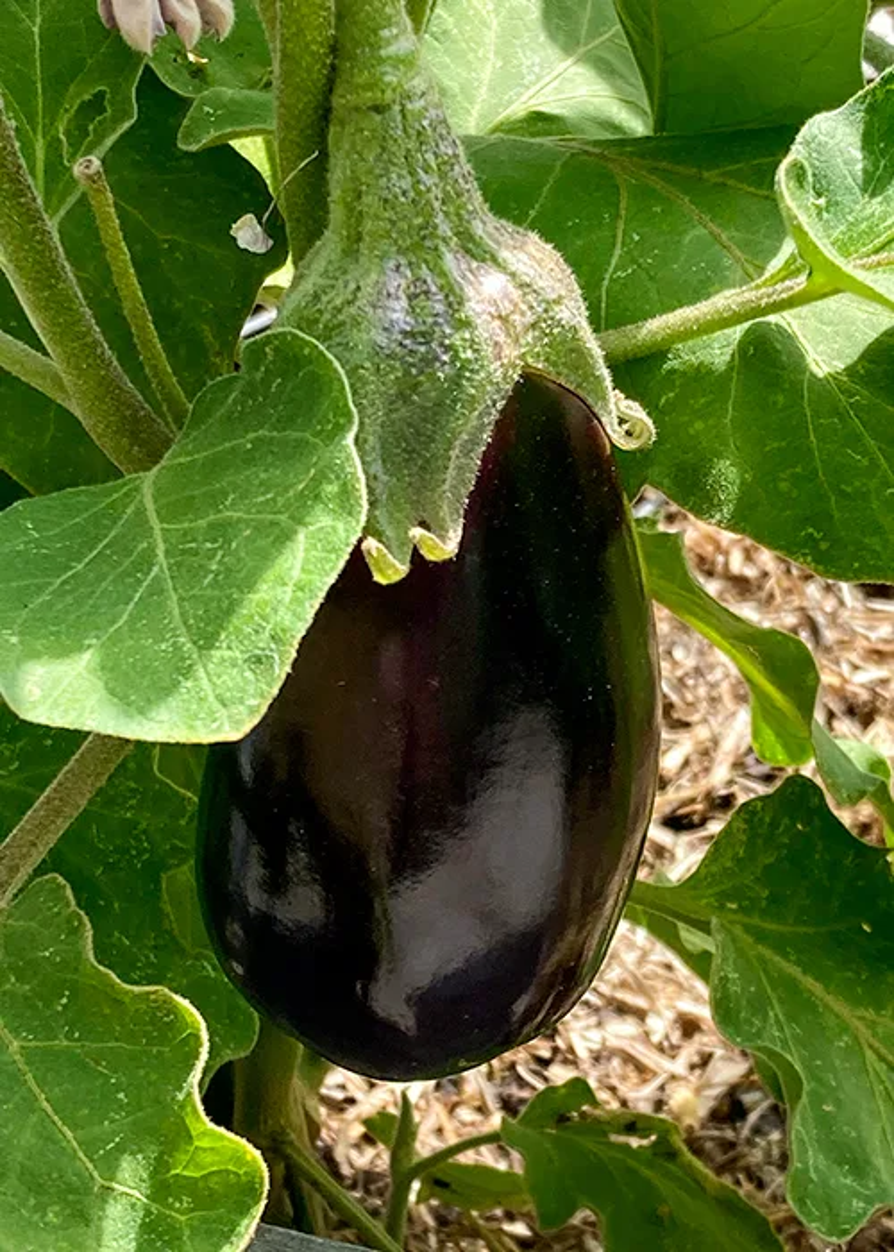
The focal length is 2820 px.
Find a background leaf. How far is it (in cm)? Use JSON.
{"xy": [632, 1184], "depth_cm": 86.2}
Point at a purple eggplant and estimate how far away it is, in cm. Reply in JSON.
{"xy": [451, 773], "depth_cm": 57.3}
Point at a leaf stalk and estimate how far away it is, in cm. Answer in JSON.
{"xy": [133, 292], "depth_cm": 58.0}
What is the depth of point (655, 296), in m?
0.674
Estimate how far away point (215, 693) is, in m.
0.477
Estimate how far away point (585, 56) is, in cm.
76.3
